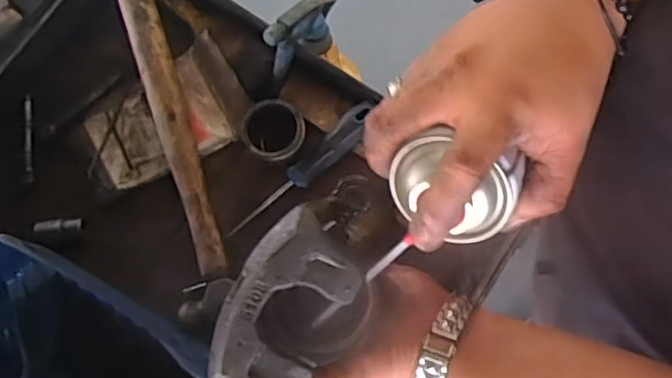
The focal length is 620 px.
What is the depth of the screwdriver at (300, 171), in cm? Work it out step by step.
Edge pixels: (230, 238), (370, 103)
Actual size across the line of sight ≈ 16.6 cm
Size in pixels = √((370 - 230)² + (238 - 103)²) = 194 px
Distance = focal length × actual size / size in pixels = 620 × 16.6 / 194 = 53.1 cm
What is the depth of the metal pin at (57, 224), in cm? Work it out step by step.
Edge pixels: (33, 227), (83, 224)
Actual size across the line of sight ≈ 4.3 cm
Size in pixels = √((83 - 33)² + (227 - 224)²) = 50 px
Distance = focal length × actual size / size in pixels = 620 × 4.3 / 50 = 53.3 cm
